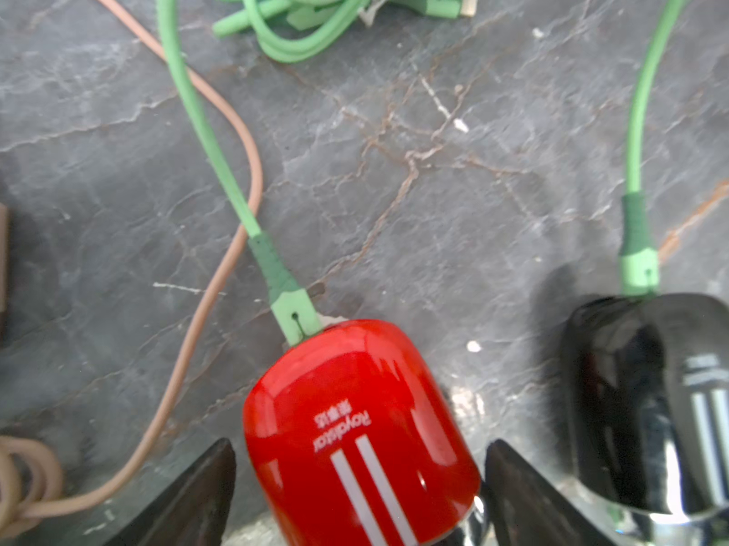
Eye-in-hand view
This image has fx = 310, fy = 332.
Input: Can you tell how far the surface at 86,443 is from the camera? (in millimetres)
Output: 98
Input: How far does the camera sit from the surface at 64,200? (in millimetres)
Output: 101
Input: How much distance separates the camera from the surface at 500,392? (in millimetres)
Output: 114
